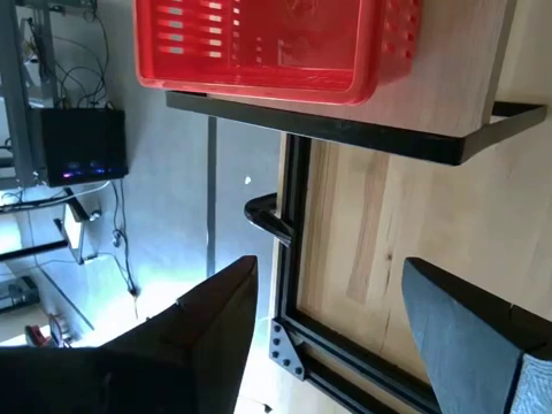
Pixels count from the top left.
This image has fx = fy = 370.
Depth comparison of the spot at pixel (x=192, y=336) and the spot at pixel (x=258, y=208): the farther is the spot at pixel (x=258, y=208).
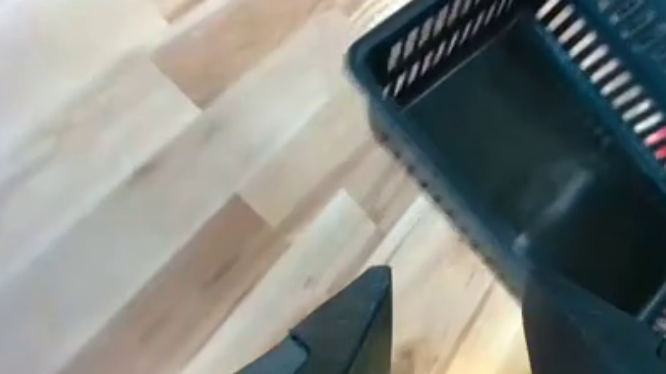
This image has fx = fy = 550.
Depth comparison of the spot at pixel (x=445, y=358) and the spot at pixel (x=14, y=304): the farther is the spot at pixel (x=445, y=358).
